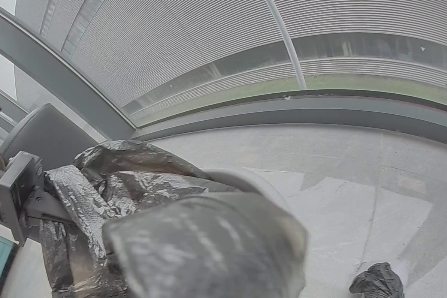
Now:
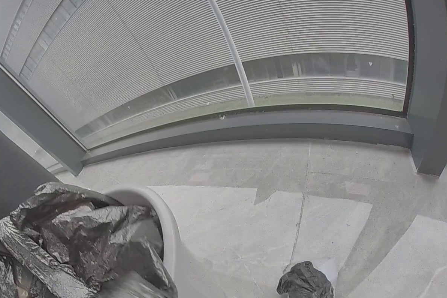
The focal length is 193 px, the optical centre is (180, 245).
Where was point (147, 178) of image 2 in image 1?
[204, 159]
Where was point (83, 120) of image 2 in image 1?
[129, 96]
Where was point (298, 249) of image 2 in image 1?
[369, 247]
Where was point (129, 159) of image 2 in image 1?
[181, 137]
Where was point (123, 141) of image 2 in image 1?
[173, 118]
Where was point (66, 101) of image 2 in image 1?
[113, 77]
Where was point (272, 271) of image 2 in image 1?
[342, 267]
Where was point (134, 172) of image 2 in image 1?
[189, 151]
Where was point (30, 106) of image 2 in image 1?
[74, 84]
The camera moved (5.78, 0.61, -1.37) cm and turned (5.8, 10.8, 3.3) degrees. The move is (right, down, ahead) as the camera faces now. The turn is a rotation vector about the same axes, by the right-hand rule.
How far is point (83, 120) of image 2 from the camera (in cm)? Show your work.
In image 1: (129, 96)
Lens distortion: too large to triangulate
Depth ≈ 77.9 cm
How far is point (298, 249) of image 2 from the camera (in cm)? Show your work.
In image 1: (369, 247)
Lens distortion: too large to triangulate
Depth ≈ 30.6 cm
